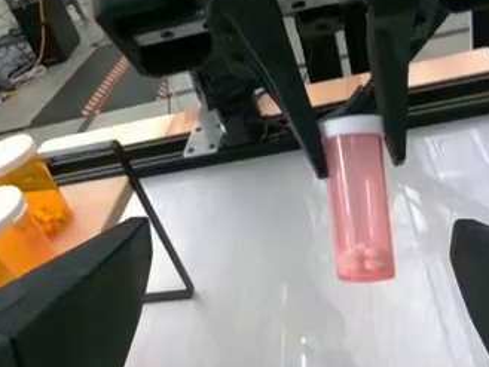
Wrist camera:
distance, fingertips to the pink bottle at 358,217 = 77mm.
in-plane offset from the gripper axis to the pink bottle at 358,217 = Right 27mm, down 29mm.
